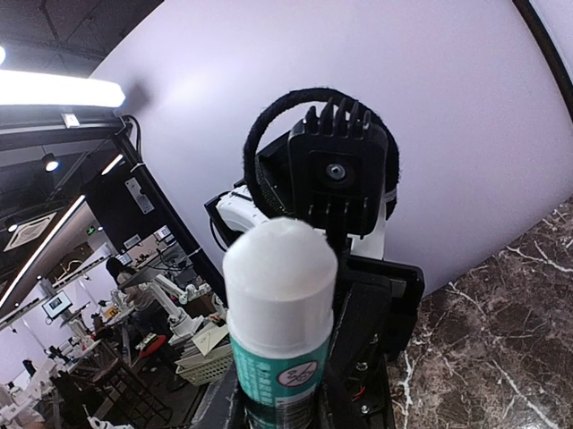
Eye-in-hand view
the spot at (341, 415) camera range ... 2.4 inches
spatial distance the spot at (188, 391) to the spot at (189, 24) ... 105.6 inches
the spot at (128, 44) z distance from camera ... 24.4 inches
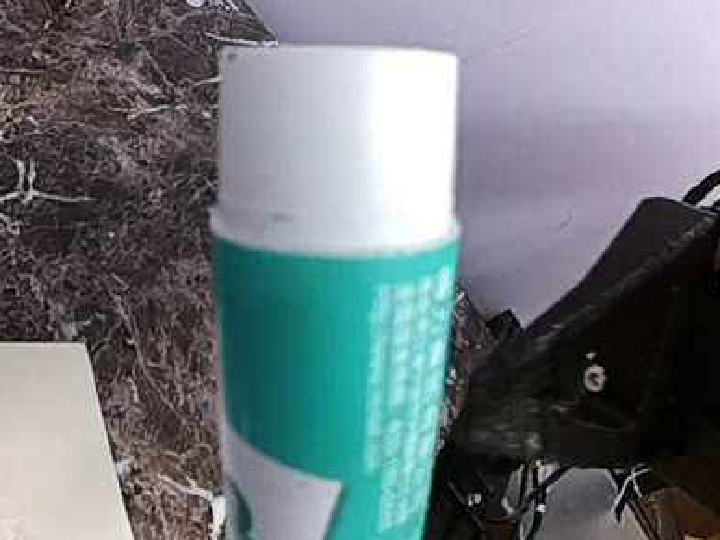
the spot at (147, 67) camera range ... 19.0 inches
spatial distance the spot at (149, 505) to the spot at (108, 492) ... 1.0 inches
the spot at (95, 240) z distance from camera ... 14.4 inches
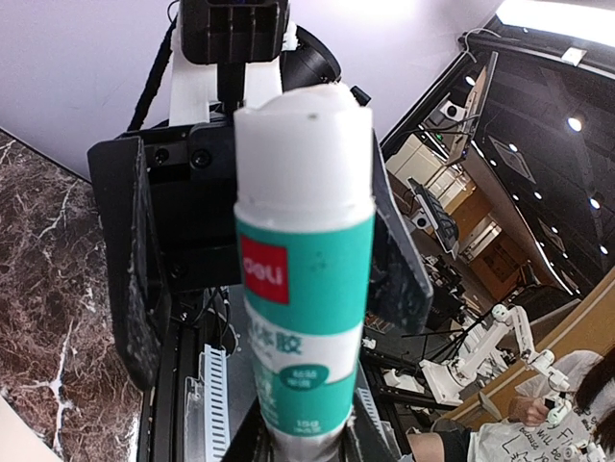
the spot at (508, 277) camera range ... 184.2 inches
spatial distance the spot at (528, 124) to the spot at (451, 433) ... 162.9 inches
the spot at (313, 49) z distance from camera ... 7.5 inches
